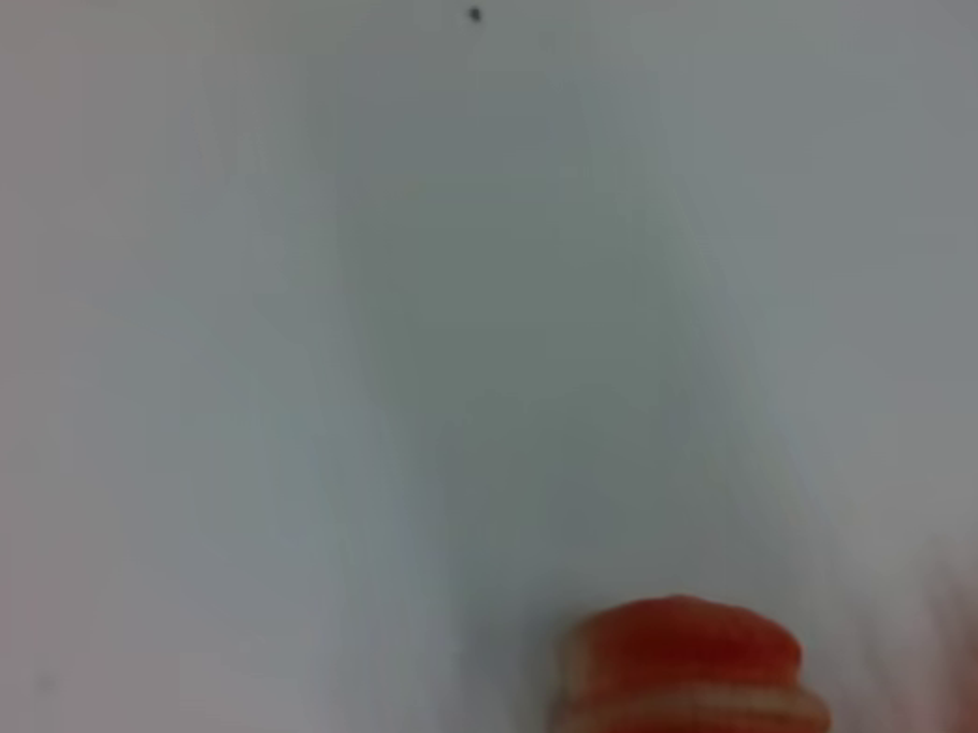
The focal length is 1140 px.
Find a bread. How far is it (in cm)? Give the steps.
Pixel: (689, 732)
Edges: (552, 714), (829, 714)
Size in the image = 829 - 552 = 277 px
True size ≈ 5.9 cm
Depth = focal length * true size / size in the image = 1140 * 5.9 / 277 = 24.3 cm
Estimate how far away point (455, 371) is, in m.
0.298
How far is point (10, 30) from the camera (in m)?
0.288
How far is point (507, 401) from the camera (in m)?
0.300
